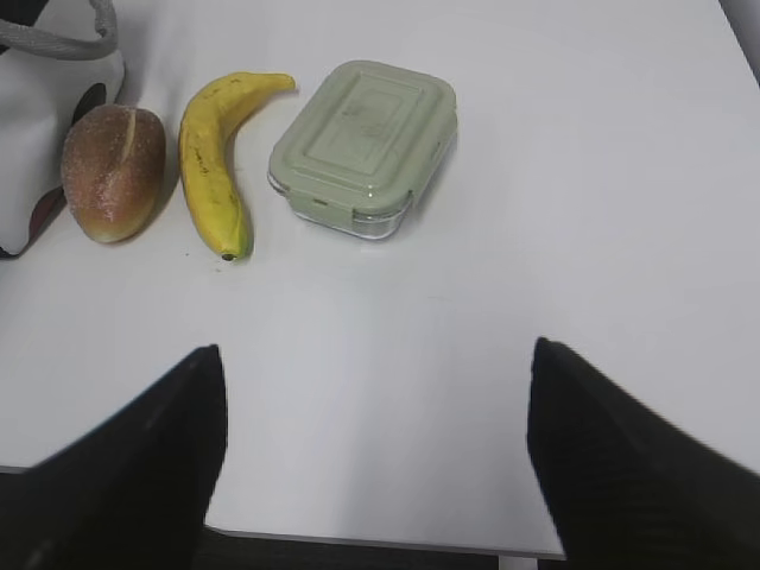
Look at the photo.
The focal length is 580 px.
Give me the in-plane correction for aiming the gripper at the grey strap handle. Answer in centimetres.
left: 20 cm, up: 5 cm
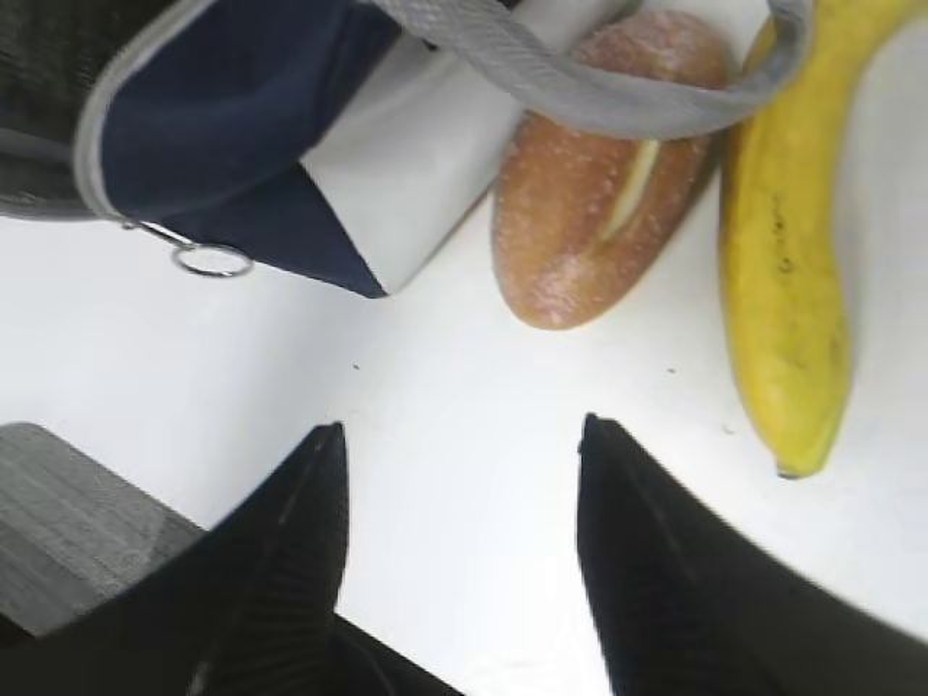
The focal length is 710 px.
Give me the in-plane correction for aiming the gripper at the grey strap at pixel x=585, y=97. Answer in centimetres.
right: 3 cm, up: 5 cm
